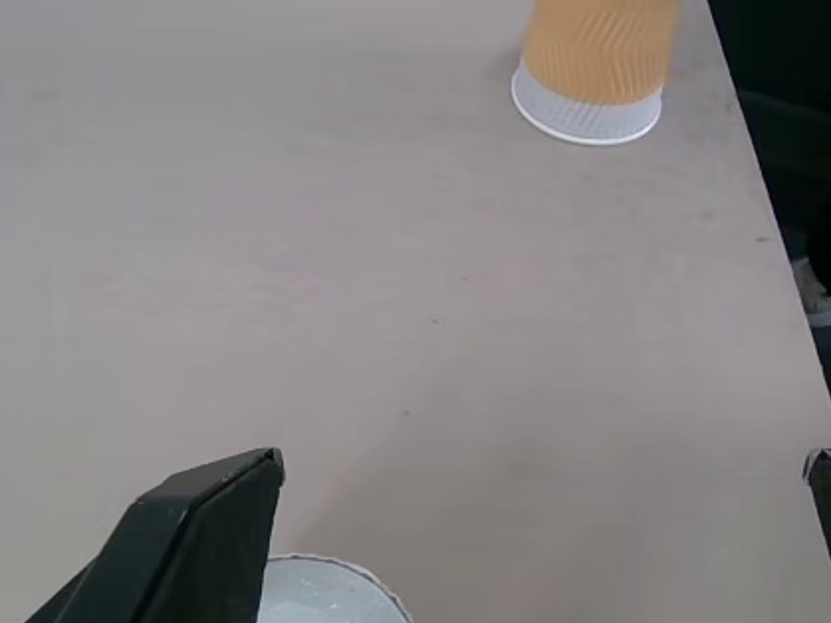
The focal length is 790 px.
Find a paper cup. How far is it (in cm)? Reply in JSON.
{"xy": [588, 82], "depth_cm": 34.5}
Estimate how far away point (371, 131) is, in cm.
35.3
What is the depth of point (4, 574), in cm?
23.0
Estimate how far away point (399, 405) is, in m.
0.273
